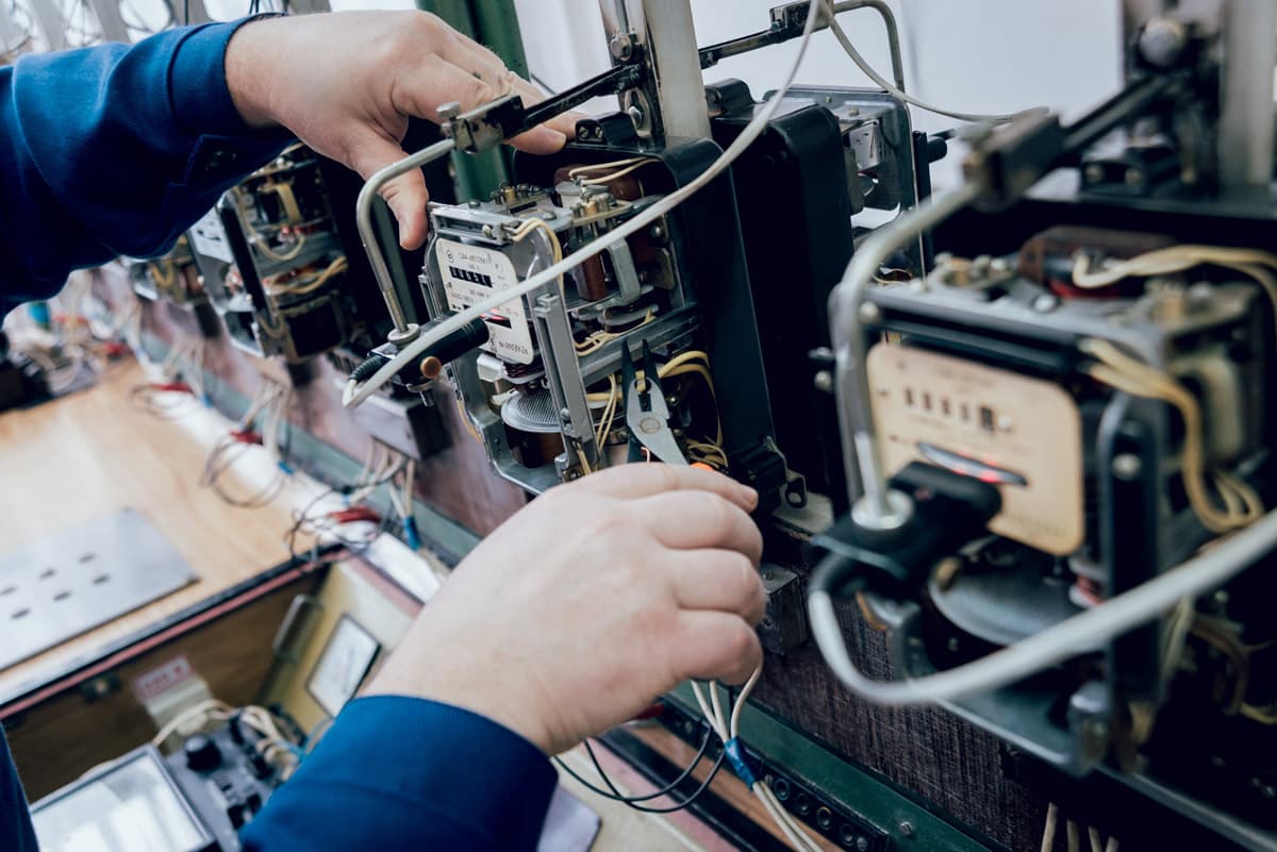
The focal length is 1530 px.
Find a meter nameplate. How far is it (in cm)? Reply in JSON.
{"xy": [988, 437], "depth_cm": 56.9}
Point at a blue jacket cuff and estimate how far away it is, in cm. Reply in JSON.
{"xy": [205, 82], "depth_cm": 90.4}
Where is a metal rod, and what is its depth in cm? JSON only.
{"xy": [857, 352], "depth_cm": 56.7}
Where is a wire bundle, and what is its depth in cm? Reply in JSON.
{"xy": [1194, 441], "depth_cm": 53.4}
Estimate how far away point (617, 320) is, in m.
0.812
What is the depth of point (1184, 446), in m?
0.538
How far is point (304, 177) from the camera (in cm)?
125.7
